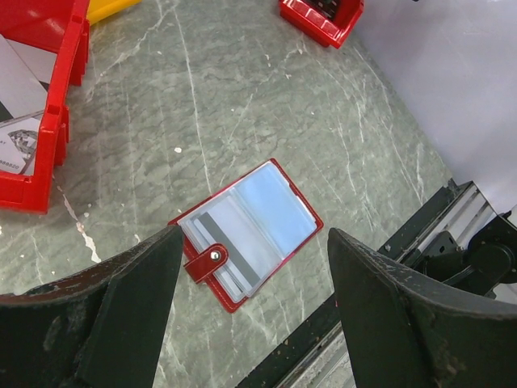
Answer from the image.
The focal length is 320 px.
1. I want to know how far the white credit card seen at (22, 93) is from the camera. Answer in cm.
27.2
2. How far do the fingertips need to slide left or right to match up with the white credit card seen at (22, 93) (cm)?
left: 20.8
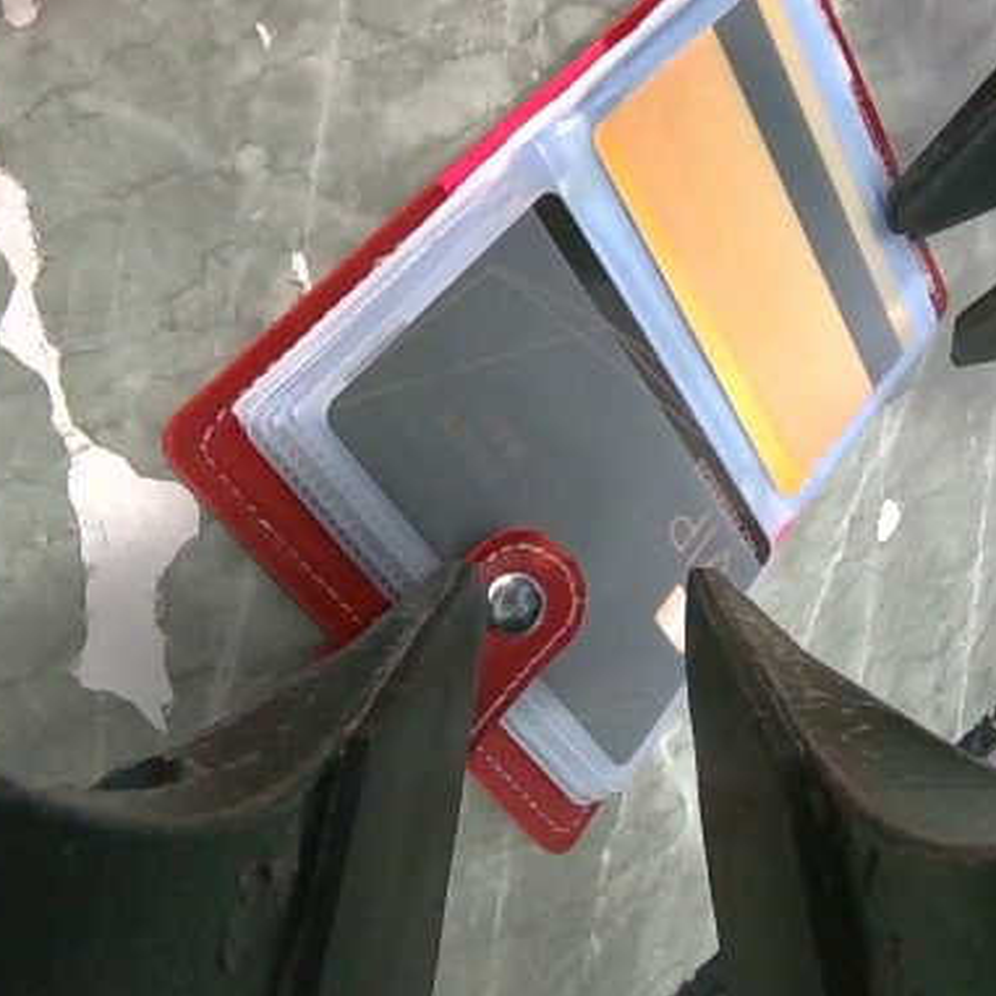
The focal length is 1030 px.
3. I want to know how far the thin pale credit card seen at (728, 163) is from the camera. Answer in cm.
18.7
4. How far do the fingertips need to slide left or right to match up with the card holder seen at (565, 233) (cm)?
left: 0.5
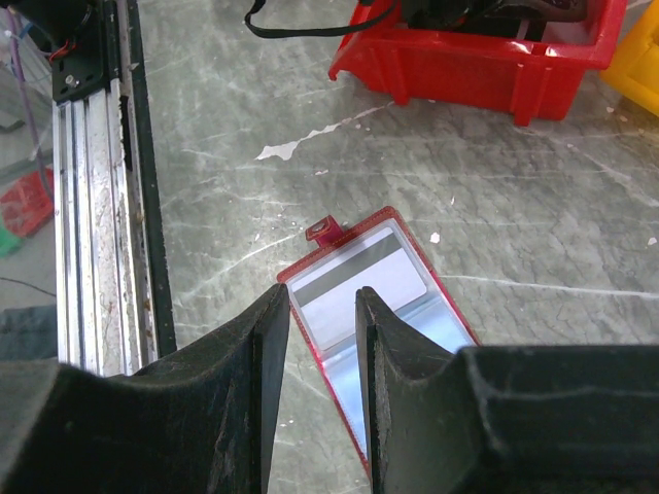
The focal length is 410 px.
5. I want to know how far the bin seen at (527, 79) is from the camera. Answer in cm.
24.1
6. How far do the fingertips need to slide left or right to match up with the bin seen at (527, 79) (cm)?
right: 11.7
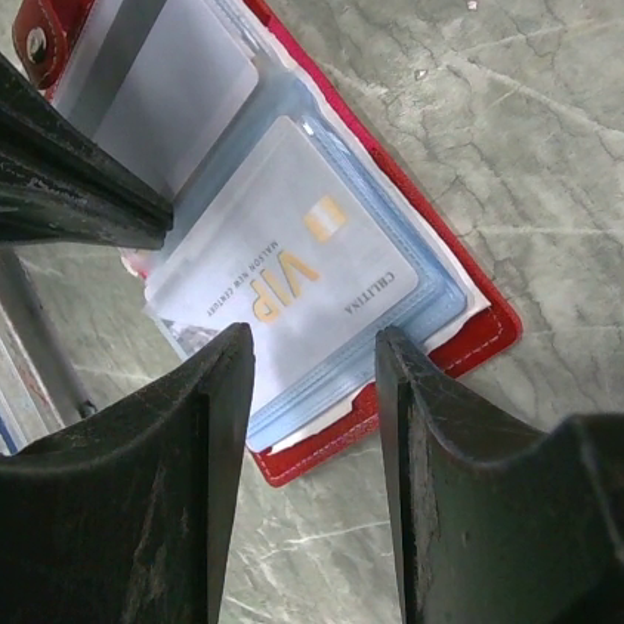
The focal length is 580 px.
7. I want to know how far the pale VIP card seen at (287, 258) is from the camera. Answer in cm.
15.7
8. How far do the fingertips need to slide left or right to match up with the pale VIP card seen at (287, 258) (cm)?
left: 1.0
